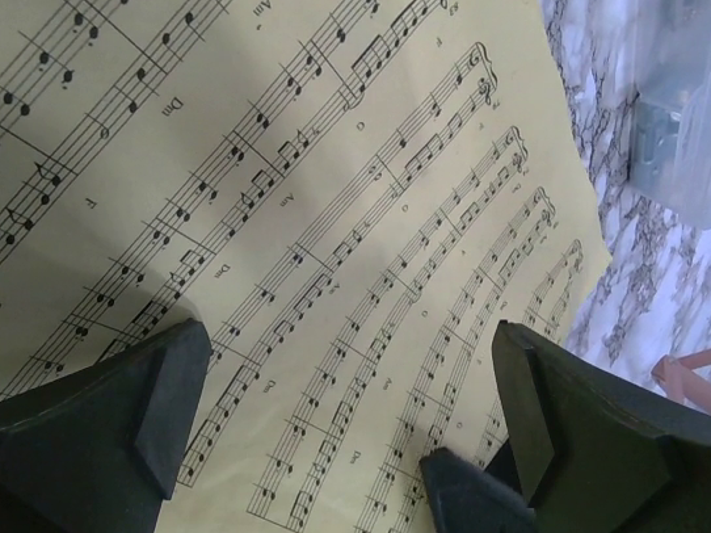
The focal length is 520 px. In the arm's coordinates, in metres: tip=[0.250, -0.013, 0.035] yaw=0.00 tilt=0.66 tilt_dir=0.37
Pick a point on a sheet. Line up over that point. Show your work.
Sheet: pixel (301, 149)
Going straight down, the gripper lands at: (304, 289)
Gap right in the image: about 0.004 m
Gap up in the image: about 0.046 m
Image right, in the arm's axes = (cos(yaw), sin(yaw)) = (cos(0.00), sin(0.00)) = (1.000, 0.000)
Image up, in the arm's axes = (-sin(yaw), cos(yaw)) = (0.000, 1.000)
Move = gap right * image right + gap up * image up = 0.004 * (1.000, 0.000) + 0.046 * (0.000, 1.000) = (0.004, 0.046) m
New position = tip + move = (0.250, -0.013) + (0.004, 0.046) = (0.254, 0.033) m
Distance to move = sqrt(0.004^2 + 0.046^2) = 0.046 m
Lined up to begin with (within 0.02 m)? 0.046 >= 0.02, so no
